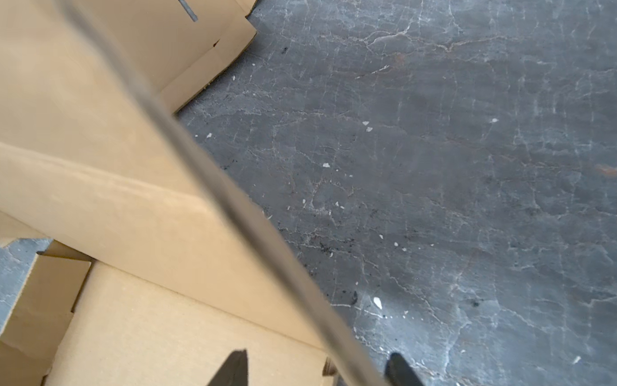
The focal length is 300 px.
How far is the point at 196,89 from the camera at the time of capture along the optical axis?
0.345 m

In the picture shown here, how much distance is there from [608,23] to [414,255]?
0.254 meters

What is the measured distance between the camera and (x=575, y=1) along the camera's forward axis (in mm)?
266

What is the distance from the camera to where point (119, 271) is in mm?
291

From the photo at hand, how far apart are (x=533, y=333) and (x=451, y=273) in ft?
0.209

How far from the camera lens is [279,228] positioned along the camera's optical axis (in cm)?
27.8

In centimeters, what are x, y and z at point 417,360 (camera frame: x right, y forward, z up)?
(8.2, 22.0, -11.8)

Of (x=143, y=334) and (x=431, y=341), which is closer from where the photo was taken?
(x=431, y=341)

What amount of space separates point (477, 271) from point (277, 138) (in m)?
0.212

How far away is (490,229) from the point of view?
0.763 ft

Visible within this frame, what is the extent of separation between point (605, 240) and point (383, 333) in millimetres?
174

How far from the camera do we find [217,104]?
1.110ft

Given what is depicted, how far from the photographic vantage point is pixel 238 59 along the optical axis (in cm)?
34.9

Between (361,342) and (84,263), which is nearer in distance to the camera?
(361,342)

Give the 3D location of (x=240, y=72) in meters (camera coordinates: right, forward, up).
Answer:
(-0.078, 0.342, 0.128)

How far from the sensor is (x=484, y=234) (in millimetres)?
233

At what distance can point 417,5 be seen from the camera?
0.307 meters

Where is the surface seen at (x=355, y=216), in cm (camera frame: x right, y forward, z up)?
(4.2, 26.3, -2.0)

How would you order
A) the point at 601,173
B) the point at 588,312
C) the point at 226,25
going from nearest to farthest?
the point at 588,312
the point at 601,173
the point at 226,25

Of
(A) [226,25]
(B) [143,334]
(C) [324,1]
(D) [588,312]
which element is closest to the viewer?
(D) [588,312]

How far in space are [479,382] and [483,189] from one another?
135 mm

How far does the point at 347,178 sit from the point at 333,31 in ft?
0.530

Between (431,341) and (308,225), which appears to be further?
(308,225)
